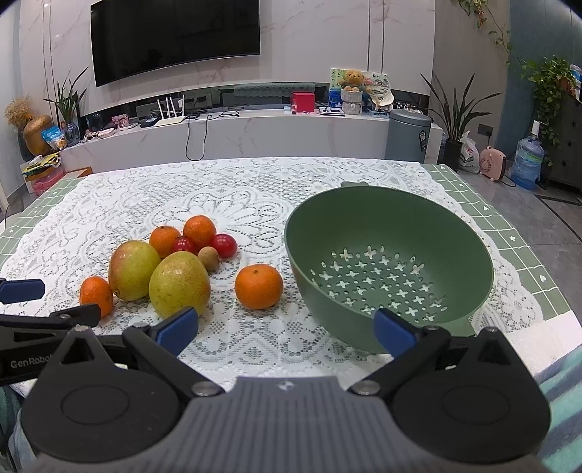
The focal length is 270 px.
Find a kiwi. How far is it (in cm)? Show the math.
Position in the image: (209, 257)
Endpoints: (202, 247), (217, 269)
Size in pixels = sqrt((217 - 202)^2 + (269 - 247)^2) = 27 px
Real size ≈ 3.1 cm
Distance from the camera = focal length * real size / size in pixels = 270 * 3.1 / 27 = 31.0 cm
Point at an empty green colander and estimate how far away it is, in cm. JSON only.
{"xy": [389, 269], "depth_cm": 31.4}
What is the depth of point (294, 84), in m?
1.626
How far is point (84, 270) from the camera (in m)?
0.314
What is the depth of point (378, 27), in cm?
130.3
